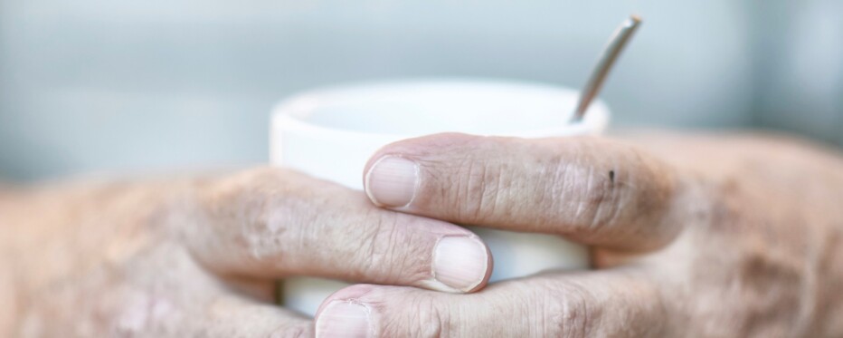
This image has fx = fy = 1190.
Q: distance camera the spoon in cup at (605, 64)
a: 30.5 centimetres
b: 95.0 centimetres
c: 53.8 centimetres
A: a
